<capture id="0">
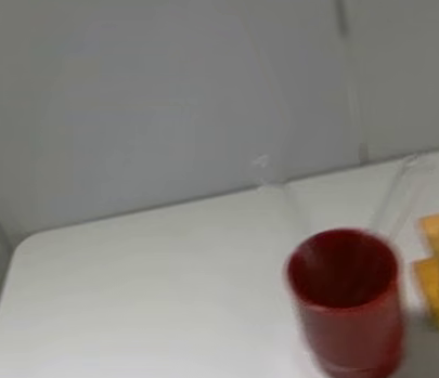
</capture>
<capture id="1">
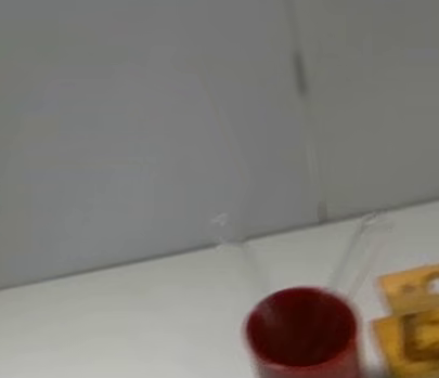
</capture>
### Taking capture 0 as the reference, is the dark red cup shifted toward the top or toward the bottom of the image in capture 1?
toward the bottom

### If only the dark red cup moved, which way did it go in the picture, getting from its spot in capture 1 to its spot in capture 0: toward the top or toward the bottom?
toward the top

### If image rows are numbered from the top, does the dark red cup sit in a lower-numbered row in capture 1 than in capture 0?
no

